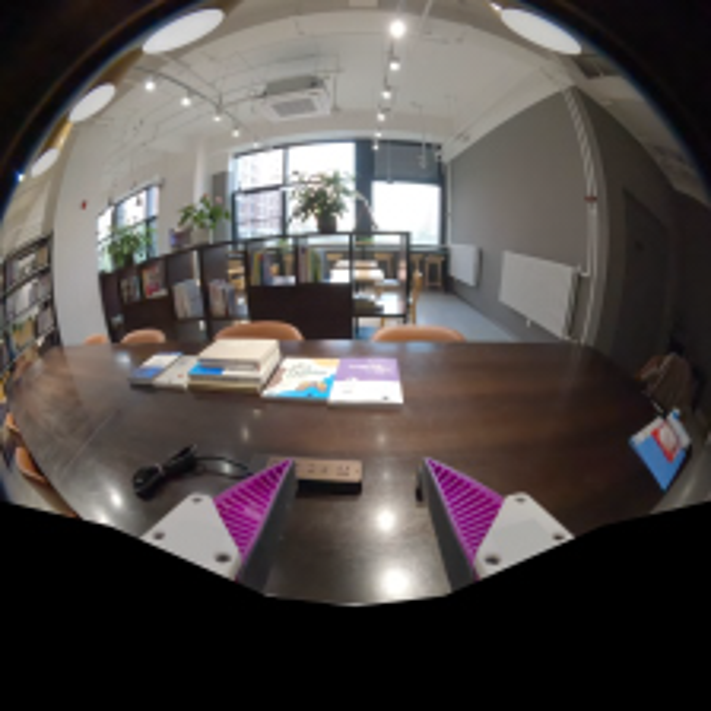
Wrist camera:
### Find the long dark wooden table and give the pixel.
(477, 398)

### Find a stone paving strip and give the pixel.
I don't see a stone paving strip.

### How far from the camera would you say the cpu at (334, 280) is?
The camera can't see the cpu from here.

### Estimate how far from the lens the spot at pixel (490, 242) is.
About 151.5 inches.

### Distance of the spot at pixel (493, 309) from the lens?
About 157.9 inches.

